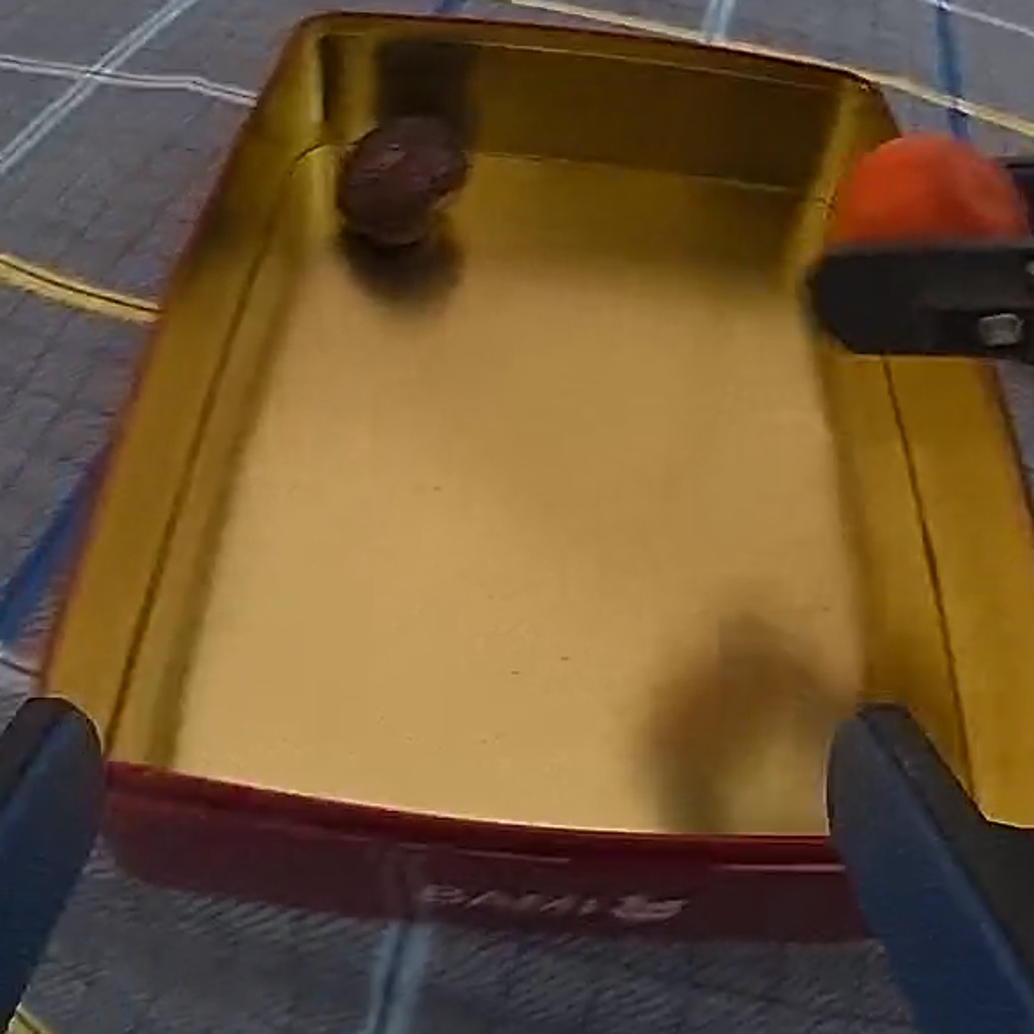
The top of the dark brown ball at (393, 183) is 3 cm above the table.
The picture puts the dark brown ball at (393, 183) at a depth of 29 cm.
